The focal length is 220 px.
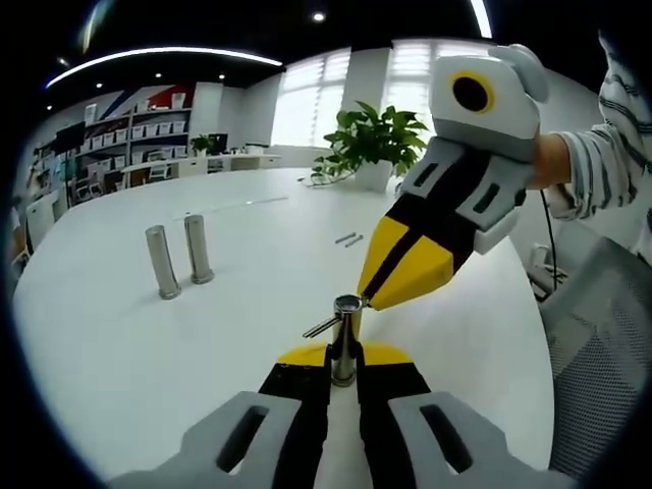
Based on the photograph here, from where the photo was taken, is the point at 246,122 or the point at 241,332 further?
the point at 246,122

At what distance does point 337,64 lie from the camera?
2.500 m

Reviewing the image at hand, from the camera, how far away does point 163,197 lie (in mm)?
437

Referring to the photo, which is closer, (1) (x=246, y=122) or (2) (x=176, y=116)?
(2) (x=176, y=116)

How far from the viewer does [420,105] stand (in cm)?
198.0

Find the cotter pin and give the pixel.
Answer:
(321, 326)

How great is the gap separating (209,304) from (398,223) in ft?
0.545

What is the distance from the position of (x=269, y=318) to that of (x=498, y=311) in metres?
0.256

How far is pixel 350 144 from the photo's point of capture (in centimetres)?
71.9

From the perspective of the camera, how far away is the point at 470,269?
0.299 meters

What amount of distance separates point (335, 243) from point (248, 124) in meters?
5.334

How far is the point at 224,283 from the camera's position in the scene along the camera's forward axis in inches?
7.50

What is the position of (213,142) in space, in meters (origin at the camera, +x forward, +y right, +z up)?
(2.606, -1.945, 1.639)

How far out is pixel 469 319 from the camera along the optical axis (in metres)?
0.189

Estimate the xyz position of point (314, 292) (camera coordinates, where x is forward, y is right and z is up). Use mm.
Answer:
(203, -24, -42)

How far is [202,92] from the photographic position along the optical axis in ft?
10.737

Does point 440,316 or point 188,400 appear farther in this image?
point 440,316

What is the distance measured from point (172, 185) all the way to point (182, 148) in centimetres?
464.2
